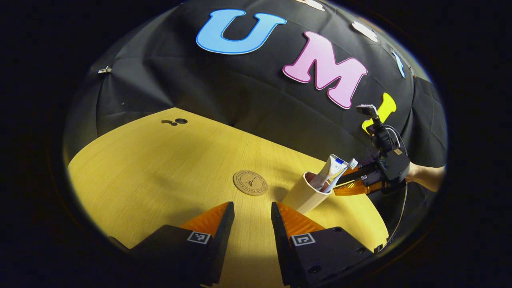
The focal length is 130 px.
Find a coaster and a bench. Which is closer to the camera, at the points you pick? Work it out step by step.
Coaster: pixel (250, 182), depth ≈ 30.0 cm
Bench: pixel (160, 168), depth ≈ 21.7 cm
Compare the depths: 21.7 < 30.0
Answer: bench
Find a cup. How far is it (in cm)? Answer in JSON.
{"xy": [306, 196], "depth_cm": 21.7}
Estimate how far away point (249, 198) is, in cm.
25.3
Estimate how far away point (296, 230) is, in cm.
8.3
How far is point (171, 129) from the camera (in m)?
0.37
